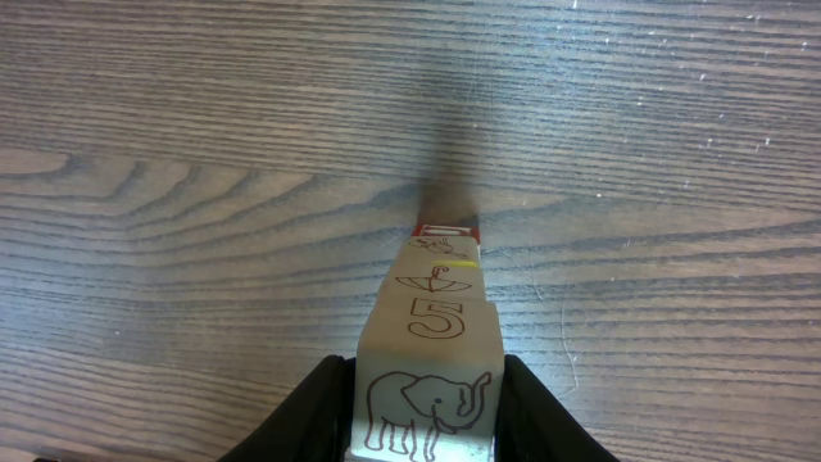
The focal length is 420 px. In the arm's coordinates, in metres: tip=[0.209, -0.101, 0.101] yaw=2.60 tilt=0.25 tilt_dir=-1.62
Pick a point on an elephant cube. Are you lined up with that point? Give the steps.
Elephant cube: pixel (423, 404)
Going straight down, the gripper lands at: (408, 379)
Offset right in the picture ≈ 0.005 m
Offset up in the picture ≈ 0.002 m
Picture right, in the arm's axes = (cos(yaw), sin(yaw)) = (cos(2.60), sin(2.60)) = (-0.857, 0.516)
Picture up, in the arm's axes = (-sin(yaw), cos(yaw)) = (-0.516, -0.857)
Move = offset right × picture right + offset up × picture up = 0.005 × (-0.857, 0.516) + 0.002 × (-0.516, -0.857) = (-0.005, 0.001) m
Goal = tip + move = (0.209, -0.101) + (-0.005, 0.001) = (0.204, -0.100) m
Distance to move = √((-0.005)² + 0.001²) = 0.005 m
Lined up (within 0.02 m)? 0.005 < 0.02, so yes
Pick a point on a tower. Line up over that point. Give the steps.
Tower: pixel (434, 308)
Going straight down, the gripper lands at: (408, 379)
Offset right in the picture ≈ 0.005 m
Offset up in the picture ≈ 0.011 m
Picture right, in the arm's axes = (cos(yaw), sin(yaw)) = (cos(2.60), sin(2.60)) = (-0.857, 0.516)
Picture up, in the arm's axes = (-sin(yaw), cos(yaw)) = (-0.516, -0.857)
Move = offset right × picture right + offset up × picture up = 0.005 × (-0.857, 0.516) + 0.011 × (-0.516, -0.857) = (-0.010, -0.007) m
Goal = tip + move = (0.209, -0.101) + (-0.010, -0.007) = (0.199, -0.108) m
Distance to move = √((-0.010)² + (-0.007)²) = 0.012 m
Lined up before moving (within 0.02 m)? 0.012 < 0.02, so yes
